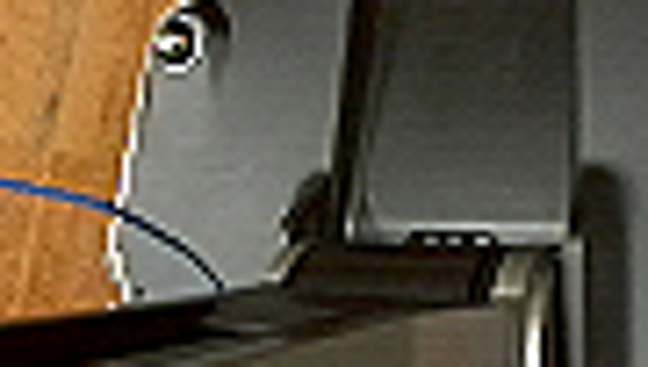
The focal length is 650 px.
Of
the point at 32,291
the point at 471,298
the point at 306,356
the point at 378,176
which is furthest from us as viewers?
the point at 32,291

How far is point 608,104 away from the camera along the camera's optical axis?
1.278ft

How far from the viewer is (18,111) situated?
3.809 ft

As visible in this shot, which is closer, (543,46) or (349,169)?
(543,46)

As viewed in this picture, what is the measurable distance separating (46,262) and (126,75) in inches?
12.32

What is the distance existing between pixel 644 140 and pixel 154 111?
0.422m

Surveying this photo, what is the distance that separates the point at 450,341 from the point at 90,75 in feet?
3.030

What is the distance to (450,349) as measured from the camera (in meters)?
0.284

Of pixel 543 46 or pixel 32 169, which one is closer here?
pixel 543 46

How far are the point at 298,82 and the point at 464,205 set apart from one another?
6.89 inches

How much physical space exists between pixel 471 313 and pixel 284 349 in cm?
12.5

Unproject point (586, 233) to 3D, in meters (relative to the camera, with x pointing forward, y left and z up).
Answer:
(0.380, -0.160, -0.031)

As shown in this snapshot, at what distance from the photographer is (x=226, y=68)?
1.911 ft

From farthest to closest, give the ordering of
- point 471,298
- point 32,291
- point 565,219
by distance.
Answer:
point 32,291, point 565,219, point 471,298

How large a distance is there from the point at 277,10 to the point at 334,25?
6.1 centimetres

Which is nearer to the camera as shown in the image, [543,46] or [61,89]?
[543,46]

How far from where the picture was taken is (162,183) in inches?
23.57

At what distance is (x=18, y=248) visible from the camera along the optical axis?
1.123 m

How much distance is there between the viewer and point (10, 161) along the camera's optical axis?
1161 mm

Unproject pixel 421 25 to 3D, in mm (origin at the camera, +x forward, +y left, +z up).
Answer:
(513, -78, 128)

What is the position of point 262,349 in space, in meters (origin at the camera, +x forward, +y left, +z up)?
(0.203, 0.017, -0.049)

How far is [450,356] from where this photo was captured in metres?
0.284

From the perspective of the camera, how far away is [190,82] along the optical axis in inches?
23.50
